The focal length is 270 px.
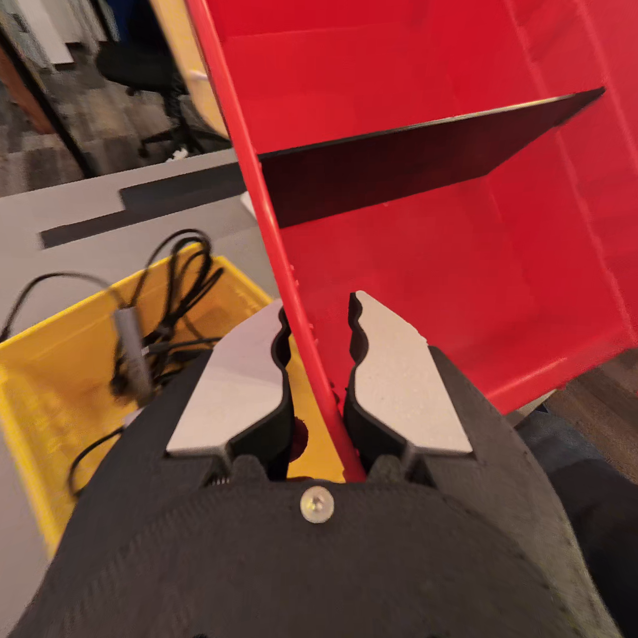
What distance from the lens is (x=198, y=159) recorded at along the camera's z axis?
1.972 feet

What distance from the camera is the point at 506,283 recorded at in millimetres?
205

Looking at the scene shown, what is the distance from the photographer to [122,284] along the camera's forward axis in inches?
10.73

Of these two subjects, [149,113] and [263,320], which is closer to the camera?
[263,320]

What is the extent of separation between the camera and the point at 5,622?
0.693ft

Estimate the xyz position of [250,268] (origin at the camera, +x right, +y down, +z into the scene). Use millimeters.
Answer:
(-111, -81, 430)

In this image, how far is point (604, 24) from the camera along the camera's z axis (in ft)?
0.449

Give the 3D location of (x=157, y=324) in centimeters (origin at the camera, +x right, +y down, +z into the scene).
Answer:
(-19.5, 0.7, 32.3)

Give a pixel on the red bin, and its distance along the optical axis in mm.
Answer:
(431, 214), 199 mm

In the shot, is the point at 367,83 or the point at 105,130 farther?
the point at 105,130

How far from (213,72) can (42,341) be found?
0.304m

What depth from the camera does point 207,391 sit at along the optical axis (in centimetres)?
7.6

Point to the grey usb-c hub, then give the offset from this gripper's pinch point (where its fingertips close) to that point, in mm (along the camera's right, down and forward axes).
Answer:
[133,352], offset (-192, 45, 134)

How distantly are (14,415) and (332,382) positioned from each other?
248mm

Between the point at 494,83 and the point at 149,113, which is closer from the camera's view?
the point at 494,83

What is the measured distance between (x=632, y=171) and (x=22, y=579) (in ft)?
1.708

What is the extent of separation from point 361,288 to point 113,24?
90.71 inches

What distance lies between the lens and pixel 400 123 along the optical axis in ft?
0.654

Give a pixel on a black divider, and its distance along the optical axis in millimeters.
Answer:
(397, 172), 155 millimeters

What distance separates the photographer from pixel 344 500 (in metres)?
0.049

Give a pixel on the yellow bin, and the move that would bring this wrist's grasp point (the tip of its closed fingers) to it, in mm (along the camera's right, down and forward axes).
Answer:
[41,397], offset (-257, 83, 104)
